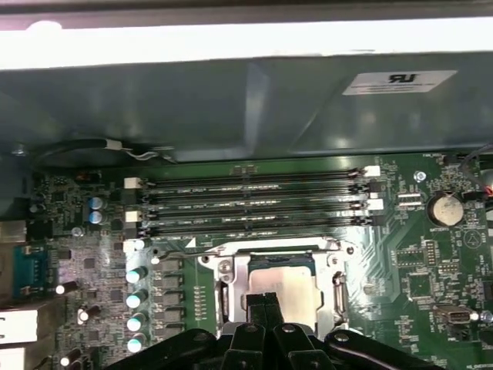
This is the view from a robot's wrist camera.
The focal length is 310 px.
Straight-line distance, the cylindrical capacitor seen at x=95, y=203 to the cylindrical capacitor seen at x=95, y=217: 0.9 centimeters.
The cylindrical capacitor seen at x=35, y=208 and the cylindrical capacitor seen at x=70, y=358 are 9.4 centimeters apart.
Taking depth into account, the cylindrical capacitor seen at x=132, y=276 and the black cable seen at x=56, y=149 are 8.7 centimeters apart.
